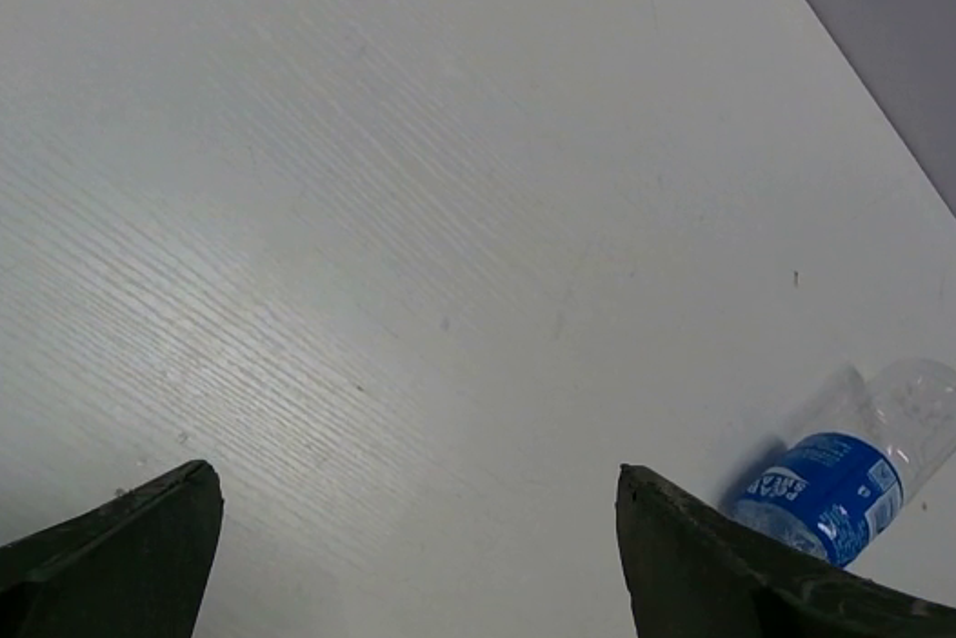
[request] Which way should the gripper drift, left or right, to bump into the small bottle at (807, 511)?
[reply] right
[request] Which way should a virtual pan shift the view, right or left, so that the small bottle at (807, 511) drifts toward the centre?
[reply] right
